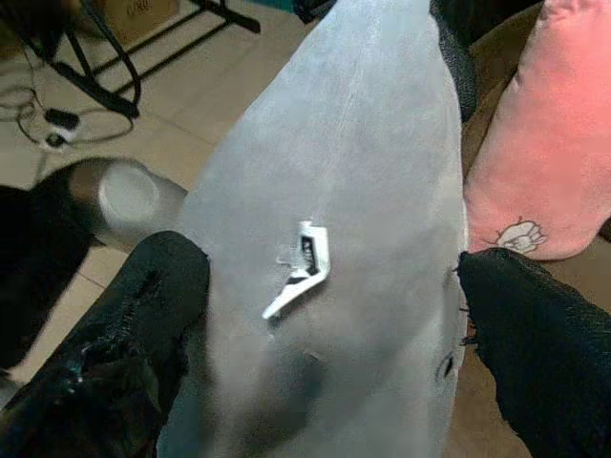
<question>how far is it point <245, 376> to the pillow at pixel <363, 142>
[cm]</question>
<answer>approximately 6cm</answer>
<question>Could you estimate how far the pillow at pixel <363, 142> is from the camera (cm)?</question>
<answer>approximately 9cm</answer>
<question>Which one is less deep in the scene, point <533, 239> or point <485, 332>?</question>
<answer>point <485, 332></answer>
<question>Depth reading at point <143, 332> (cm)?</question>
<answer>approximately 7cm</answer>
